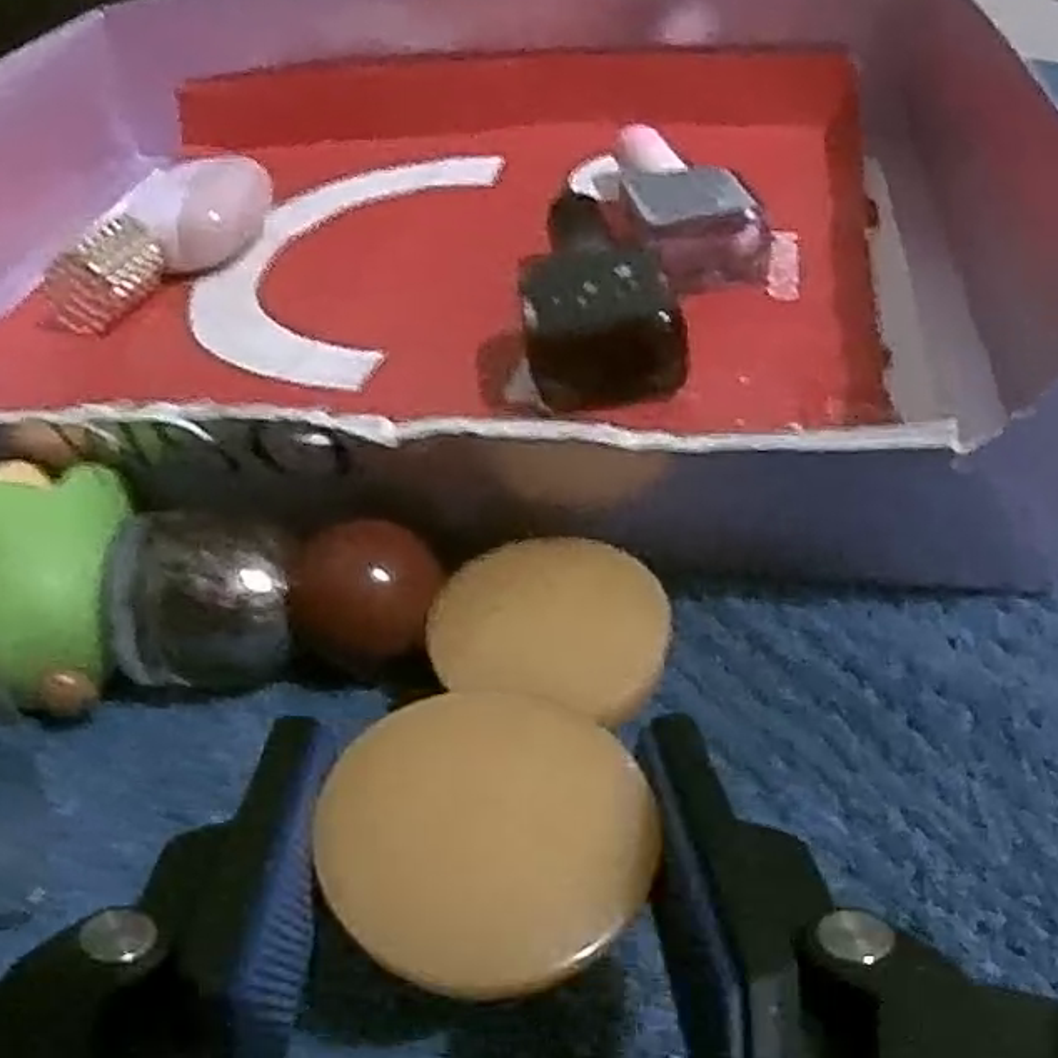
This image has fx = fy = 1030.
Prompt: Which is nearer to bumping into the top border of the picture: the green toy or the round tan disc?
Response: the green toy

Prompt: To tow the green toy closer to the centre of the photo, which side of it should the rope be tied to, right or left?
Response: right

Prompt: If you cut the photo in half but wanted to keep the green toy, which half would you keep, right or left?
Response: left

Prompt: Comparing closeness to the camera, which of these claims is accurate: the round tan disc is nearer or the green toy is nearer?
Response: the round tan disc is nearer

